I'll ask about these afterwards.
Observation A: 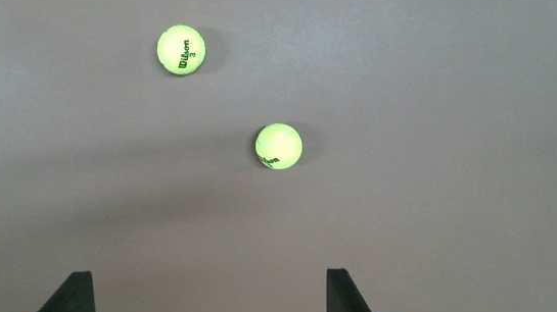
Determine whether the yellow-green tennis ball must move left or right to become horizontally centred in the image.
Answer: right
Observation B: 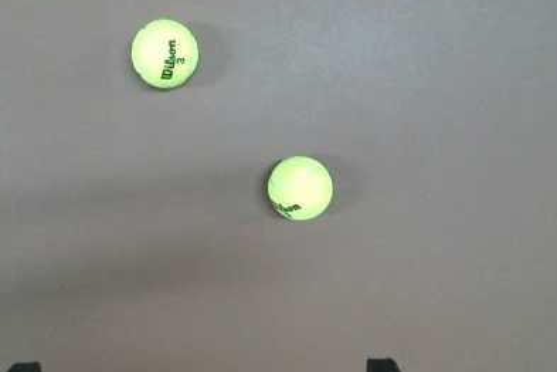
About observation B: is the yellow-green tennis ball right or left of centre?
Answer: left
